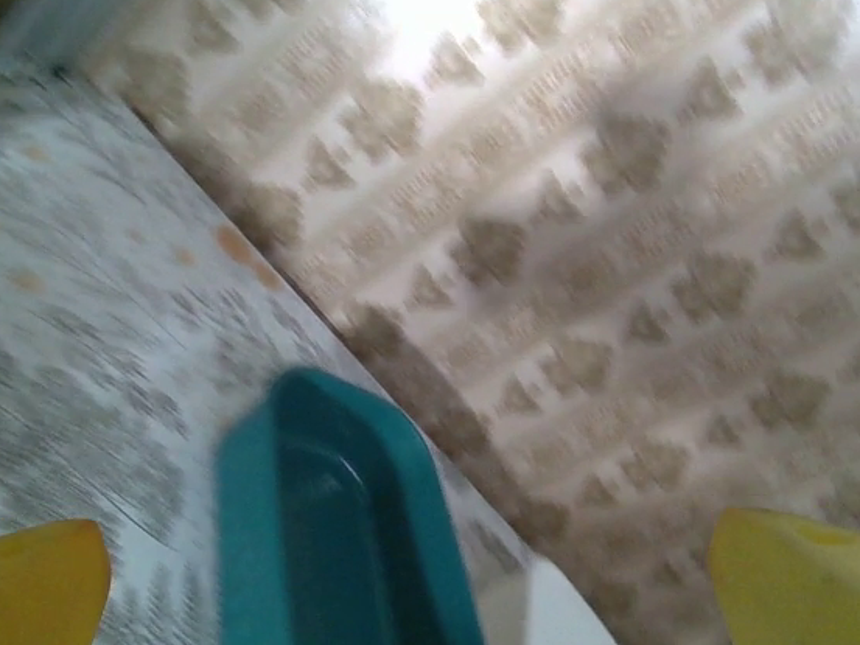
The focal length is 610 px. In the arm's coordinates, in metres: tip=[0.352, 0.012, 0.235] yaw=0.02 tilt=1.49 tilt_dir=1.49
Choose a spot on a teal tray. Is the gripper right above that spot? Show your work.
Teal tray: pixel (347, 600)
Where the gripper would land: below the picture
Error right in the picture ≈ 0.194 m
Error up in the picture ≈ 0.165 m
Picture right, in the arm's axes = (cos(yaw), sin(yaw)) = (cos(0.02), sin(0.02)) = (1.000, 0.020)
Picture up, in the arm's axes = (-sin(yaw), cos(yaw)) = (-0.020, 1.000)
Move = error right × picture right + error up × picture up = 0.194 × (1.000, 0.020) + 0.165 × (-0.020, 1.000) = (0.191, 0.169) m
Goal = tip + move = (0.352, 0.012) + (0.191, 0.169) = (0.543, 0.181) m
Distance to move = √(0.191² + 0.169²) = 0.255 m
Lined up (within 0.02 m)? 0.255 ≥ 0.02, so no
